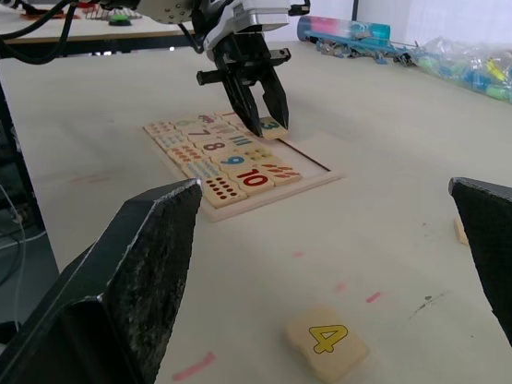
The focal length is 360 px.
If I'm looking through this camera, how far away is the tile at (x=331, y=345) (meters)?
0.174 meters
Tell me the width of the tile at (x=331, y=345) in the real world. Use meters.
0.036 meters
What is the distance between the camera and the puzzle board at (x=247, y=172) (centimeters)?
31.2 centimeters
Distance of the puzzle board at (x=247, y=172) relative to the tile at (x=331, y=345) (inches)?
6.8 inches
